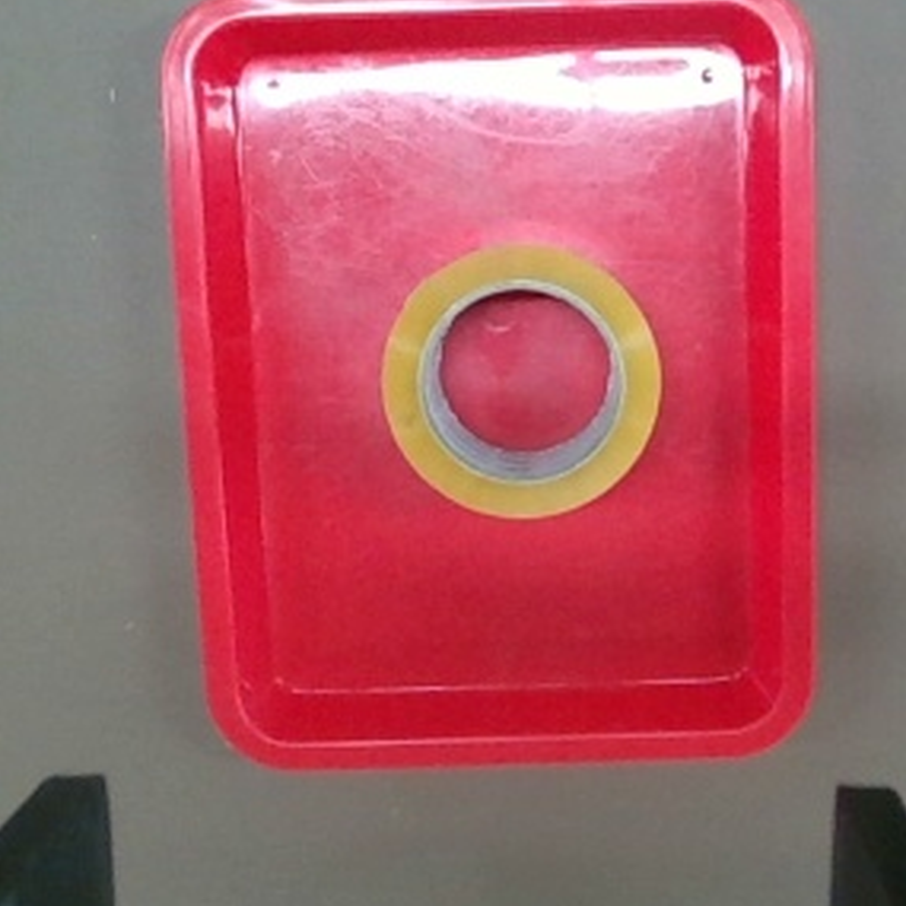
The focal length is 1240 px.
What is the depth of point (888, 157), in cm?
53.0
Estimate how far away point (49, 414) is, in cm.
54.6
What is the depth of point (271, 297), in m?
0.54
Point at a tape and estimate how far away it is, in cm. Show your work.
Position in the image: (637, 386)
Edges: (386, 383), (659, 383)
Span in the image = 659 - 386 = 273 px
Real span ~ 11.0 cm
Distance from the camera = focal length * real span / span in the image = 1240 * 11.0 / 273 = 50.0 cm
